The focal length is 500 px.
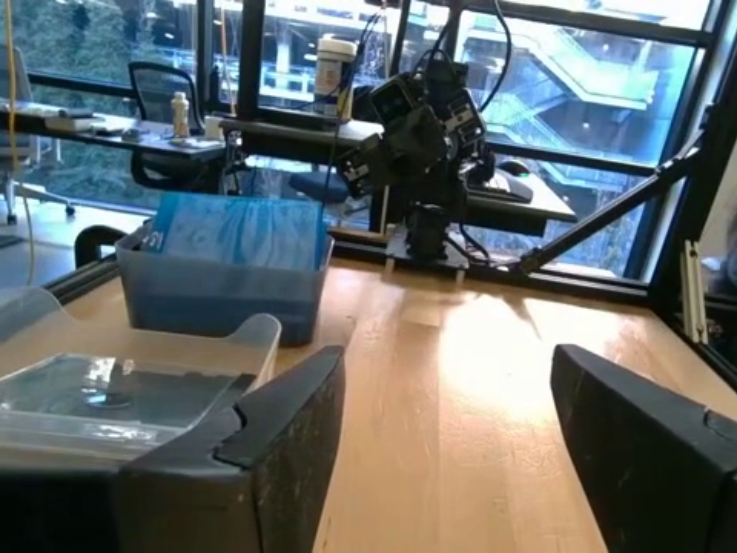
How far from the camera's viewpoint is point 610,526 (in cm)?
8.1

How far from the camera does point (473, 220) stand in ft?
3.296

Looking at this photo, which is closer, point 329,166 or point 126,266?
point 126,266

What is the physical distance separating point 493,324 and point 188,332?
35.3 cm

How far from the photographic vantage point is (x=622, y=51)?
9.999ft

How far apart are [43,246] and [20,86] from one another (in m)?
0.988

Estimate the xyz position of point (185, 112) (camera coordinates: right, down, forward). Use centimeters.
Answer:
(-79.7, -71.3, 220.5)

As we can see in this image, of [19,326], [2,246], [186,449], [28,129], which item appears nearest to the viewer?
[186,449]

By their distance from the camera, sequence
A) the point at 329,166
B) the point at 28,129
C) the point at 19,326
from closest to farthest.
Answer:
1. the point at 19,326
2. the point at 329,166
3. the point at 28,129

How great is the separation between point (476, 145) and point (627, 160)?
3148mm

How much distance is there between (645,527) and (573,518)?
30.3 centimetres

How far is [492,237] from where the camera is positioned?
1.015 meters

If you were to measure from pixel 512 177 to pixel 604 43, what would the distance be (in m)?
2.417

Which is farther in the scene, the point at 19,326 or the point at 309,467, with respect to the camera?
the point at 19,326

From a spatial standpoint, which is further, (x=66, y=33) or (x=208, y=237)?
(x=66, y=33)

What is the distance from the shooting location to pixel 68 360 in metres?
0.422

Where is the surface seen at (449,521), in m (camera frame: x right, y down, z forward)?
(0.052, 0.157, 0.313)

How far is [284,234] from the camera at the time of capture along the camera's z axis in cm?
53.2

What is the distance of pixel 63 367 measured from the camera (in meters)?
0.412

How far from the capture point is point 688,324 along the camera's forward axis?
651 millimetres

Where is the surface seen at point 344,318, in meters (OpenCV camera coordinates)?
(-0.027, 0.049, 0.579)

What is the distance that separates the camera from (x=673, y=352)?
0.601 m

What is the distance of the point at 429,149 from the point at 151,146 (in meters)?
1.646
